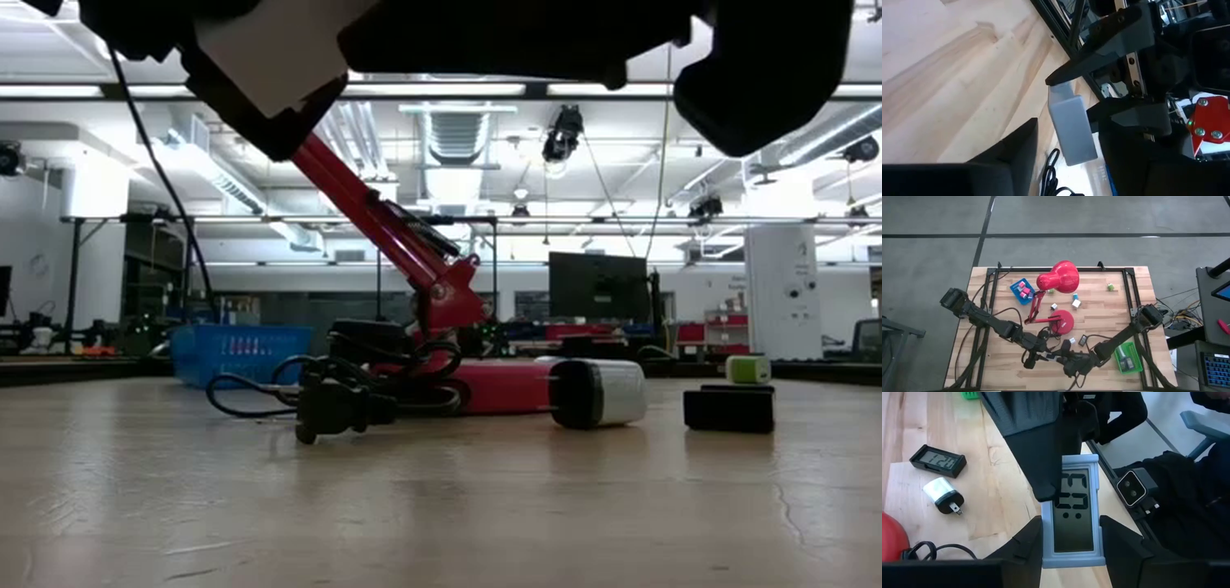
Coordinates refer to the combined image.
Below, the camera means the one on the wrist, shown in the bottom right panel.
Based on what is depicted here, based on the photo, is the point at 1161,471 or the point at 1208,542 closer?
the point at 1208,542

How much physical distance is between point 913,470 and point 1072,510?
0.26 meters

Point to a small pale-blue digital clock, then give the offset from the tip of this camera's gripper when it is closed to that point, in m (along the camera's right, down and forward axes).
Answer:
[1072,511], offset (-0.002, -0.008, -0.013)

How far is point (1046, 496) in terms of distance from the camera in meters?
0.09

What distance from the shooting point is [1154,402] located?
7.604ft

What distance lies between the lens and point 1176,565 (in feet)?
0.15

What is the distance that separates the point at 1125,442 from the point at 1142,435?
0.31 meters

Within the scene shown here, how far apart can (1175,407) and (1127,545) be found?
2687 millimetres

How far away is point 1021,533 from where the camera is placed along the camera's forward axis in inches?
3.10

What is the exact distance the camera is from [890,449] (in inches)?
10.11

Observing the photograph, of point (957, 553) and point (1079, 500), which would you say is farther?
point (957, 553)

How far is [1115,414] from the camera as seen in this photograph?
1.32 meters

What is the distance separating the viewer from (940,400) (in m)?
0.34

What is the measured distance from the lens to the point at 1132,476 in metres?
0.26

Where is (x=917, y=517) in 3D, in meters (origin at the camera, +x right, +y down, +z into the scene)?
(-0.170, 0.031, 0.213)

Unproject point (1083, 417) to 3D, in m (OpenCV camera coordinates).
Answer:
(0.021, -0.059, 0.140)

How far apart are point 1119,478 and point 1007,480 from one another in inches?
7.39

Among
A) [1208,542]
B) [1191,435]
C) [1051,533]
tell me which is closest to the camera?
[1051,533]
